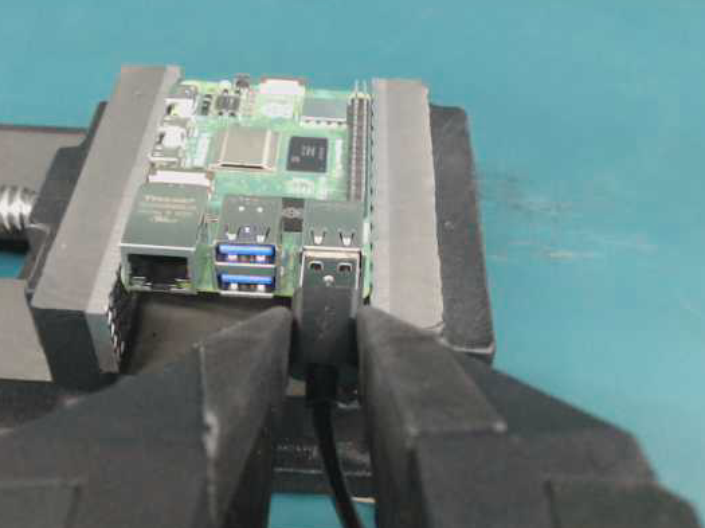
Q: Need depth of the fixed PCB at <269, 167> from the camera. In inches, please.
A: 9.0 inches
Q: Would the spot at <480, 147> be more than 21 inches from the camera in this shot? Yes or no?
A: no
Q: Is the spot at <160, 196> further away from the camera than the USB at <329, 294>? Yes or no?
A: yes
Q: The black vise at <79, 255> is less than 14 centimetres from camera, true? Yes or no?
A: no
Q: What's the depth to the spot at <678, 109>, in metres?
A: 0.369 metres
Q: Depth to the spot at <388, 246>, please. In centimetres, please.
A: 21.0 centimetres
